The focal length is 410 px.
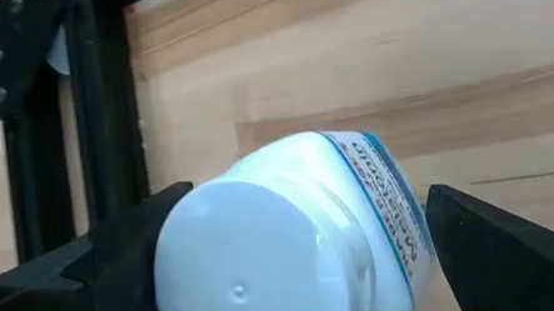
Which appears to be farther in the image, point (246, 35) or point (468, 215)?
point (246, 35)

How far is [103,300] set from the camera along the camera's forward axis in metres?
0.063

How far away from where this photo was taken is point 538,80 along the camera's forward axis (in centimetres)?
11.4

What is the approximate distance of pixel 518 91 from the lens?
117mm

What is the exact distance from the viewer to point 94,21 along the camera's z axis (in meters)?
0.169

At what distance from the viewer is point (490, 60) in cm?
11.9

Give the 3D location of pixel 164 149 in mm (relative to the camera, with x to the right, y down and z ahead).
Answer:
(-49, -3, 178)

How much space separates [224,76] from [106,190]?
0.222 ft

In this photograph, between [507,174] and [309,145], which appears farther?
[507,174]

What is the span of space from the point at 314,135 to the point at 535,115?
7.2 cm

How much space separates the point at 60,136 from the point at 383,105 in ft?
0.524

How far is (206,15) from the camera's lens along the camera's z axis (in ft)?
0.543

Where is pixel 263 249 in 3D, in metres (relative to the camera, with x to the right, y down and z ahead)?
(-0.002, 0.015, 0.066)

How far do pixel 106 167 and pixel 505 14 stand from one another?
155 millimetres

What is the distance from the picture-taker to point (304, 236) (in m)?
0.064

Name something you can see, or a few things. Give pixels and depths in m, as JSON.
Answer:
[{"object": "cap", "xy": [241, 267], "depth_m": 0.067}, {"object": "white bottle", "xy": [293, 249], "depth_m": 0.064}]

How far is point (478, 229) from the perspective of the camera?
84 mm

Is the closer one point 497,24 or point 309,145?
point 309,145
